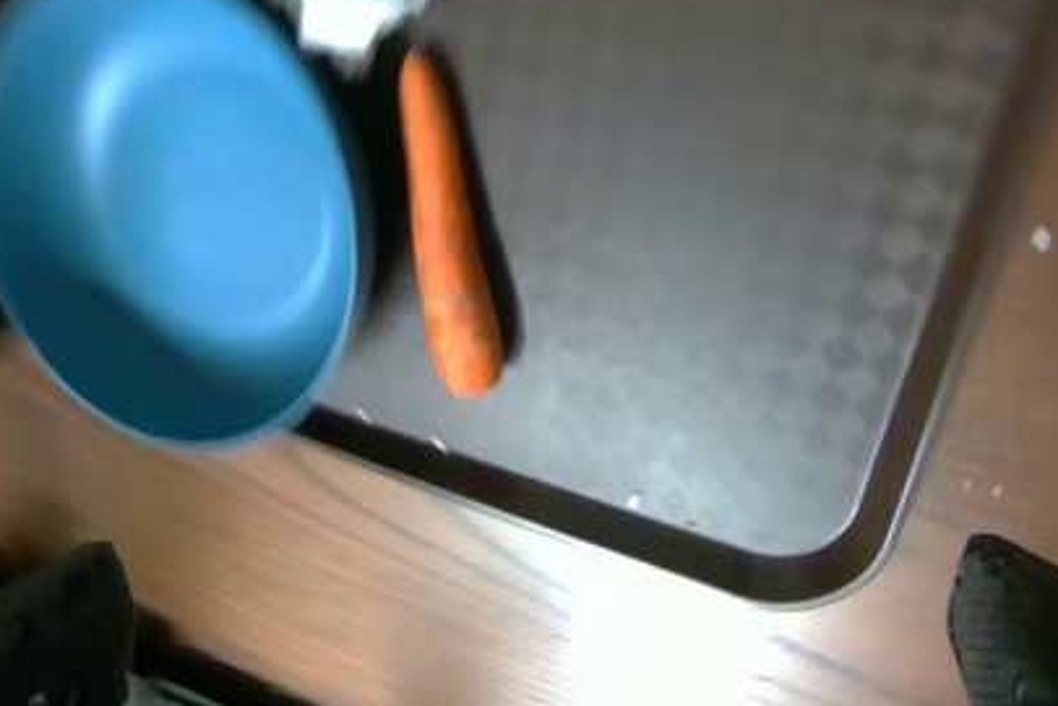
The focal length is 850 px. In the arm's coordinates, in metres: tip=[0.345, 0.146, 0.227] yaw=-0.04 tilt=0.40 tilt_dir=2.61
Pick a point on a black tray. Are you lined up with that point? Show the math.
Black tray: at (751, 19)
Spot straight below the gripper: (749, 252)
Offset right in the picture: about -0.004 m
Offset up in the picture: about 0.081 m
Picture right, in the arm's axes = (cos(yaw), sin(yaw)) = (cos(-0.04), sin(-0.04)) = (0.999, -0.040)
Picture up, in the arm's axes = (-sin(yaw), cos(yaw)) = (0.040, 0.999)
Move = offset right * picture right + offset up * picture up = -0.004 * (0.999, -0.040) + 0.081 * (0.040, 0.999) = (-0.001, 0.081) m
Target = tip + move = (0.345, 0.146) + (-0.001, 0.081) = (0.344, 0.227) m
Distance to move = sqrt((-0.001)^2 + 0.081^2) = 0.081 m
Lined up (within 0.02 m)? 0.081 >= 0.02, so no
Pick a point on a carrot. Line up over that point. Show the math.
Carrot: at (462, 326)
Spot straight below the gripper: (749, 252)
Offset right in the picture: about -0.104 m
Offset up in the picture: about -0.033 m
Picture right, in the arm's axes = (cos(yaw), sin(yaw)) = (cos(-0.04), sin(-0.04)) = (0.999, -0.040)
Picture up, in the arm's axes = (-sin(yaw), cos(yaw)) = (0.040, 0.999)
Move = offset right * picture right + offset up * picture up = -0.104 * (0.999, -0.040) + (-0.033) * (0.040, 0.999) = (-0.105, -0.029) m
Target = tip + move = (0.345, 0.146) + (-0.105, -0.029) = (0.240, 0.117) m
Distance to move = sqrt((-0.105)^2 + (-0.029)^2) = 0.109 m
Already lined up (within 0.02 m)? 0.109 >= 0.02, so no
